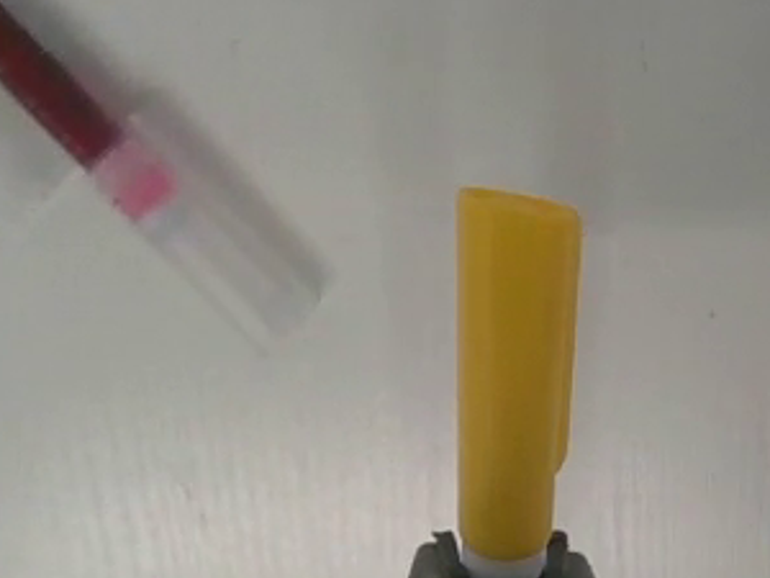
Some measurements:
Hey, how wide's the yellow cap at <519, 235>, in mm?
13 mm
